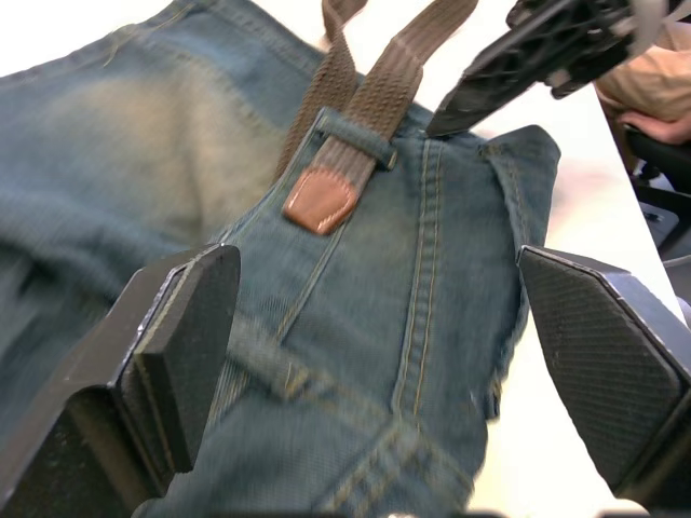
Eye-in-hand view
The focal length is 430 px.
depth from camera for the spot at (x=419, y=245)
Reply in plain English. The image puts the spot at (x=419, y=245) at a depth of 218 mm.
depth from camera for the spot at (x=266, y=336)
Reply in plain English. The image puts the spot at (x=266, y=336) at a depth of 180 mm.
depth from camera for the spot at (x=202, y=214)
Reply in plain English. The image puts the spot at (x=202, y=214) at a depth of 211 mm.
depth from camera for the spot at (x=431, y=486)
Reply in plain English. The image puts the spot at (x=431, y=486) at a depth of 155 mm.
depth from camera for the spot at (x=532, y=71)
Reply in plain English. The image puts the spot at (x=532, y=71) at a depth of 199 mm.
